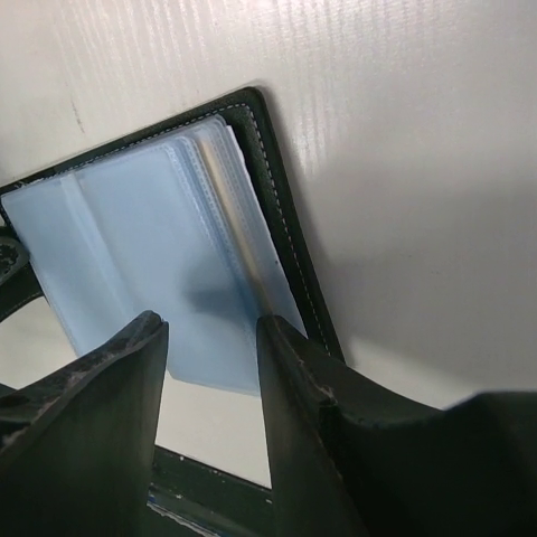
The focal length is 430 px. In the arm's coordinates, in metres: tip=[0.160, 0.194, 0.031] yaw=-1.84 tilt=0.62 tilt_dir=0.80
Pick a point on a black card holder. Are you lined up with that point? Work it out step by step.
Black card holder: pixel (242, 109)
Where the gripper would land, going straight down: (227, 315)
Gap right in the picture ≈ -0.001 m
Gap up in the picture ≈ 0.068 m
Picture right, in the arm's axes = (cos(yaw), sin(yaw)) = (cos(-1.84), sin(-1.84)) = (-0.266, -0.964)
Picture up, in the arm's axes = (-sin(yaw), cos(yaw)) = (0.964, -0.266)
Move = gap right × picture right + gap up × picture up = -0.001 × (-0.266, -0.964) + 0.068 × (0.964, -0.266) = (0.066, -0.017) m
Goal = tip + move = (0.160, 0.194) + (0.066, -0.017) = (0.226, 0.177) m
Distance to move = √(0.066² + (-0.017)²) = 0.068 m
Lined up (within 0.02 m)? 0.068 ≥ 0.02, so no
